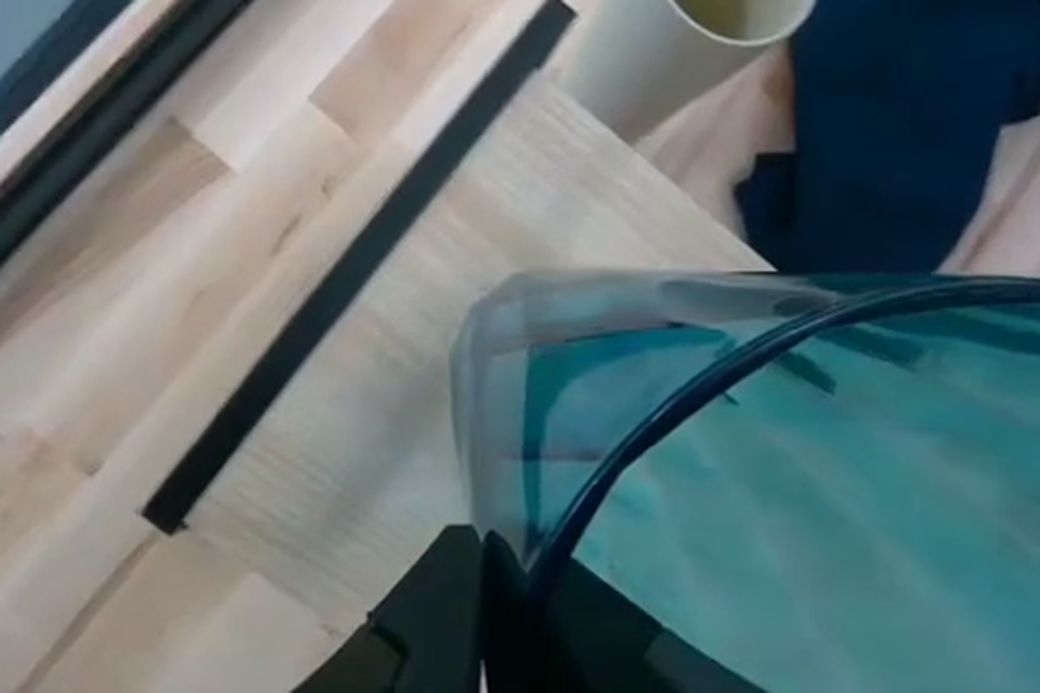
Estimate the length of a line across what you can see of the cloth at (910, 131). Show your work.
True span ≈ 11.9 cm
Edges: (795, 88), (990, 162)
Apparent span = √((990 - 795)² + (162 - 88)²) = 209 px
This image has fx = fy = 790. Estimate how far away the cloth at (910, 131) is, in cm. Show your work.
Depth = focal length × true span / apparent span = 790 × 11.9 / 209 = 45.0 cm
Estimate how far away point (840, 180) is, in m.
0.446
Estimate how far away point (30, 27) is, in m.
1.260
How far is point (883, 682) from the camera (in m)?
0.124
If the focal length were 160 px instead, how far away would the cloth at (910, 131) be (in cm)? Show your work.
Depth = focal length × true span / apparent span = 160 × 11.9 / 209 = 9.1 cm
